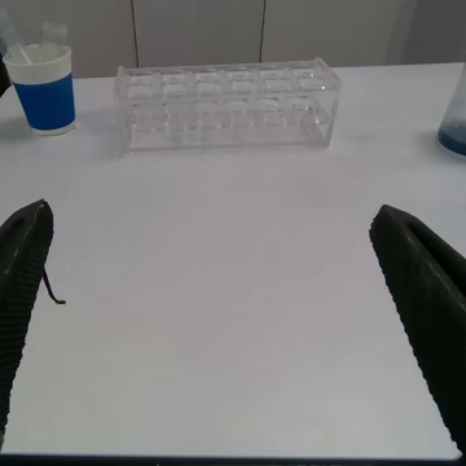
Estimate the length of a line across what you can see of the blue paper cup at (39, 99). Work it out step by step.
Physical size ≈ 10.6 cm
Edges: (36, 44), (42, 133)
Apparent size = √((42 - 36)² + (133 - 44)²) = 89 px
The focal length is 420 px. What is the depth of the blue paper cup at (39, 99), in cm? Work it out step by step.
Depth = focal length · physical size / apparent size = 420 · 10.6 / 89 = 50.0 cm
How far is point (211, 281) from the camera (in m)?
0.328
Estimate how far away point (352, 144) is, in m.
0.474
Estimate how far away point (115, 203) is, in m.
0.409
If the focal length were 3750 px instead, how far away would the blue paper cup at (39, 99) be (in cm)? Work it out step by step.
Depth = focal length · physical size / apparent size = 3750 · 10.6 / 89 = 446.6 cm
